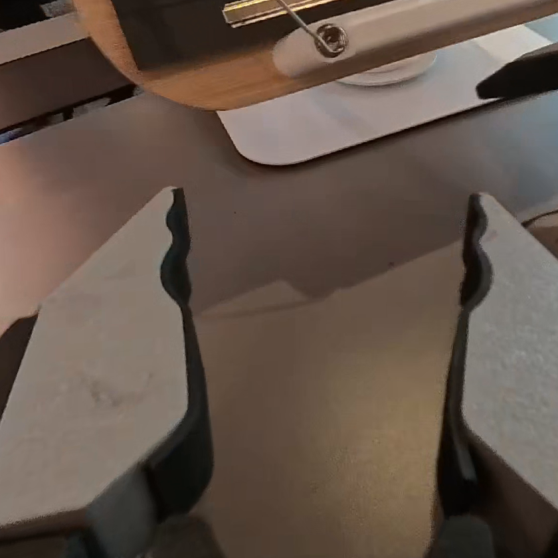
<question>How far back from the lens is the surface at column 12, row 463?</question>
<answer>It's roughly 7.3 cm from the lens.</answer>
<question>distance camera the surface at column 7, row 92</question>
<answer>Somewhere near 38.3 cm.</answer>
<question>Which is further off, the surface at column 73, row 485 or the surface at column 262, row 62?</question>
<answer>The surface at column 262, row 62, by depth.</answer>
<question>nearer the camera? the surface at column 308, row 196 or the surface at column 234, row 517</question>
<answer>The surface at column 234, row 517 is nearer.</answer>
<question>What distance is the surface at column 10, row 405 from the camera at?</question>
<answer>Its depth is about 8.0 cm.</answer>
